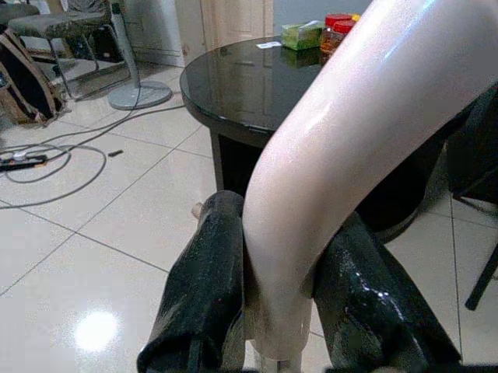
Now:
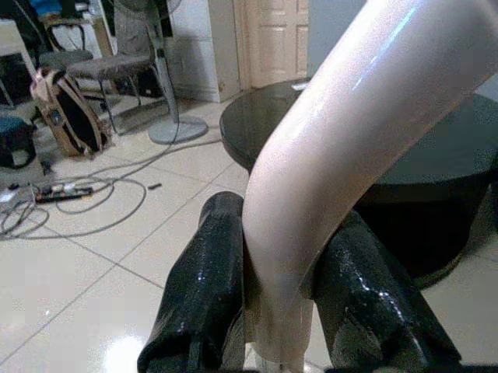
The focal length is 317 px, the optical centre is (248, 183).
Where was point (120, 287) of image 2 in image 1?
[81, 256]
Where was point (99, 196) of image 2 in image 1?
[55, 164]
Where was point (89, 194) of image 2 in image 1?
[42, 162]
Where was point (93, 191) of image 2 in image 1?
[48, 159]
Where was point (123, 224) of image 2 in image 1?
[82, 193]
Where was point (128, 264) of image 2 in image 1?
[88, 232]
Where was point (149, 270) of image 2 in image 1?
[112, 237]
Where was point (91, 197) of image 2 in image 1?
[45, 165]
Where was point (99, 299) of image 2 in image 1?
[58, 268]
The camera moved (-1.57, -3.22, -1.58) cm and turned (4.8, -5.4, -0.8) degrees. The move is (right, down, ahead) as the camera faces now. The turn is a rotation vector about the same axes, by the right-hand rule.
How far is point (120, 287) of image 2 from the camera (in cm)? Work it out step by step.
In image 1: (81, 256)
Lens distortion: small
Corrected for the turn = (81, 256) rotated by (-4.8, 5.4, 0.8) degrees = (113, 279)
Parallax in y = 279 - 287 = -8 px, too small to triangulate
Depth ≈ 92.9 cm
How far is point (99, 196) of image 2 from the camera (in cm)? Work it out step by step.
In image 1: (55, 164)
Lens distortion: small
Corrected for the turn = (55, 164) rotated by (-4.8, 5.4, 0.8) degrees = (94, 189)
Parallax in y = 189 - 196 = -7 px, too small to triangulate
Depth ≈ 133.9 cm
